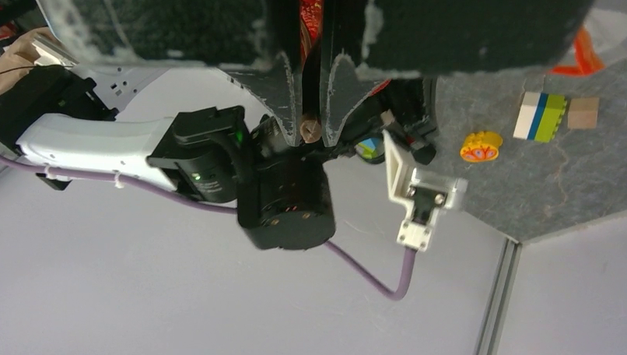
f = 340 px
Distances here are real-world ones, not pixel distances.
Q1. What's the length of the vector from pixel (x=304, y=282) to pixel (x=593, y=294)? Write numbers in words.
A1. Fifty centimetres.

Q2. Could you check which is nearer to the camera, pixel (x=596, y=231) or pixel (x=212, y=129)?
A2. Pixel (x=212, y=129).

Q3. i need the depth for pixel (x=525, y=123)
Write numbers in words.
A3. Fifty centimetres.

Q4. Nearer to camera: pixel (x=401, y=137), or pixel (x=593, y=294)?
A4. Pixel (x=401, y=137).

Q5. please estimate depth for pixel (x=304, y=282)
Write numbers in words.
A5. Sixty-eight centimetres.

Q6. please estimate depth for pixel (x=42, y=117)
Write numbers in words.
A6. Thirty-six centimetres.

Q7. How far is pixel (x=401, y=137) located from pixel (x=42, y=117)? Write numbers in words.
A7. Thirty-eight centimetres.

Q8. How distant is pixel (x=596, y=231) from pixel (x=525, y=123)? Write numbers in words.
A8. Thirty centimetres.

